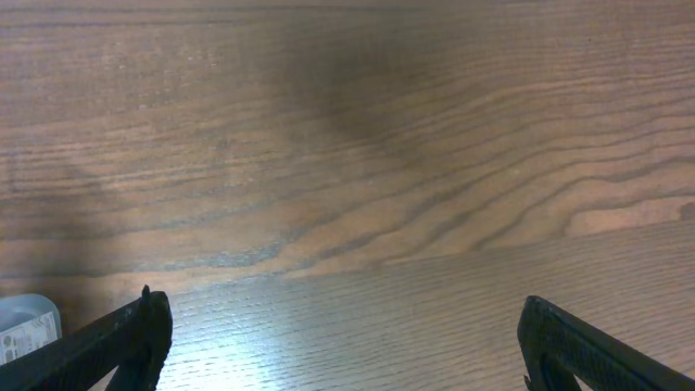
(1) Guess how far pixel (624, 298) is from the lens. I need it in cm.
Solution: Maybe 27.4 cm.
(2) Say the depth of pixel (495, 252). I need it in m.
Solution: Estimated at 0.266 m.
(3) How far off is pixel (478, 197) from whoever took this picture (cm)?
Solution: Looks like 26.8 cm.
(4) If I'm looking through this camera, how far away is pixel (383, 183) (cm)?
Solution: Depth: 26.2 cm.
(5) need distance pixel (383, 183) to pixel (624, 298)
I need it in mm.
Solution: They're about 212 mm apart.
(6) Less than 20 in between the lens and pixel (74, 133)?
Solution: yes
